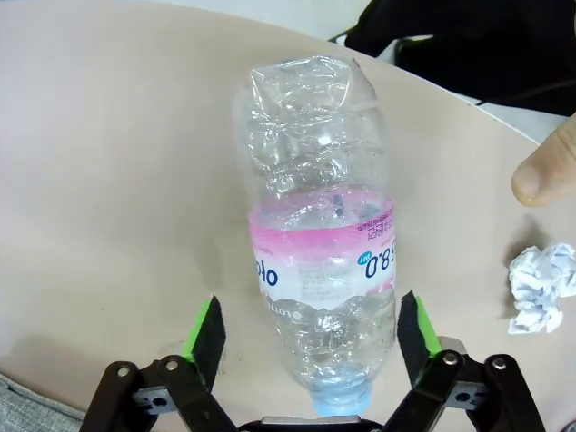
The distance of the point at (29, 329) from the bottle at (314, 226) is about 8.0 inches.
The bottle at (314, 226) sits 4.1 inches from the camera.
Taking the point at (432, 89) as the reference, the point at (261, 359) is farther away by 1.5 inches.
The camera's distance to the point at (38, 170) comes out to 5.3 inches.
The z-distance from the camera to the point at (29, 329) is 6.4 inches.
Judging by eye, the point at (520, 151) is 6.0 inches from the camera.
The point at (68, 328) appears at a camera distance of 6.4 inches.
